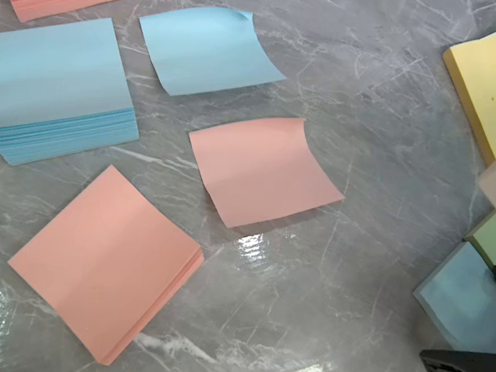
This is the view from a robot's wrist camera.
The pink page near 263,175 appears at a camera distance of 0.25 m.
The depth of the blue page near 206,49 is 0.26 m.
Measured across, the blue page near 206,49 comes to 0.08 m.
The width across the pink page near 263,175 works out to 0.07 m.
